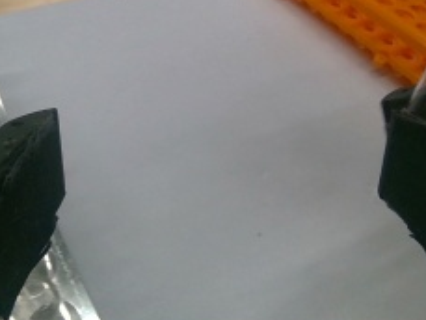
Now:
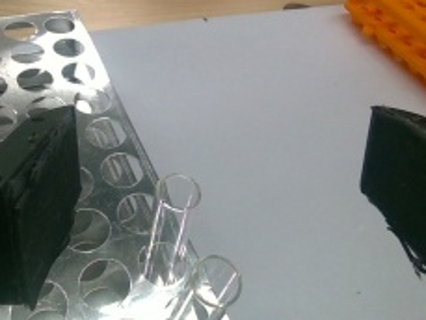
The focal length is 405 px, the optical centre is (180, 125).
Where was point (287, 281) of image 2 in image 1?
[188, 233]
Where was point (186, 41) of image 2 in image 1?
[96, 15]
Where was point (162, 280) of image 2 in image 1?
hidden
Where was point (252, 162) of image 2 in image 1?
[158, 124]
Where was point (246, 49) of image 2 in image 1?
[158, 16]
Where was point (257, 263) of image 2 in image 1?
[158, 219]
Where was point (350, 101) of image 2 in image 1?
[263, 55]
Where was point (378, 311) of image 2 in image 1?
[279, 251]
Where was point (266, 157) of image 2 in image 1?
[173, 117]
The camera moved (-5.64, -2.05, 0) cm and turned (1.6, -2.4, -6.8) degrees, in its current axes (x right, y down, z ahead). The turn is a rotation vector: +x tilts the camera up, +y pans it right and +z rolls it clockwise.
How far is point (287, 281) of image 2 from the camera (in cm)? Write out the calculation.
In image 1: (188, 233)
Lens distortion: small
Without the rotation = (188, 233) rotated by (-1.6, 2.4, 6.8) degrees = (191, 247)
Disparity in x = 191 - 287 = -96 px
Pixels from centre = 191 - 180 = 11 px
Depth = (focal length × move right - pixels from centre × move ahead) / disparity = (405 × (-5.64) - 11 × 0) / (-96) = (-2284.2 - 0) / (-96) = -2284.2 / (-96) = 23.8 cm
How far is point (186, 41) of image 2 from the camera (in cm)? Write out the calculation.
In image 1: (96, 15)
Lens distortion: small
Without the rotation = (96, 15) rotated by (-1.6, 2.4, 6.8) degrees = (127, 20)
Disparity in x = 127 - 186 = -59 px
Pixels from centre = 127 - 180 = -53 px
Depth = (focal length × move right - pixels from centre × move ahead) / disparity = (405 × (-5.64) - (-53) × 0) / (-59) = (-2284.2 - 0) / (-59) = -2284.2 / (-59) = 38.7 cm
